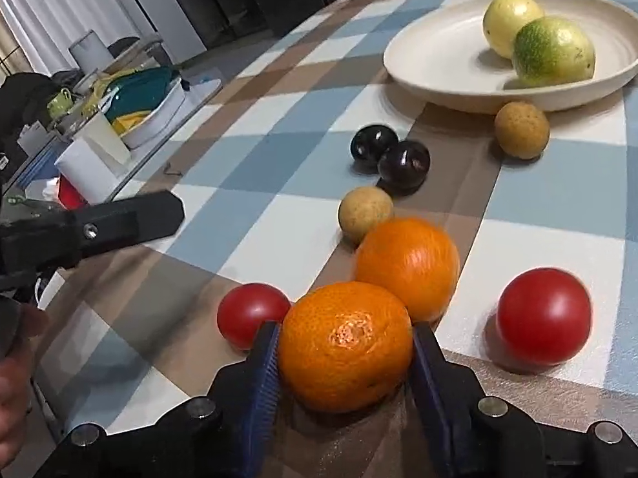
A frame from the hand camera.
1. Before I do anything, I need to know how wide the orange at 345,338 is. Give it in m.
0.037
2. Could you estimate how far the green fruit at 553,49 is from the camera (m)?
0.167
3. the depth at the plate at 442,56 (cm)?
28.6
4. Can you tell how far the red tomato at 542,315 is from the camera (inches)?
4.1
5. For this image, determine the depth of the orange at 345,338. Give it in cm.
10.1
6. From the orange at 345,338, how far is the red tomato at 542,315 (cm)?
5.8
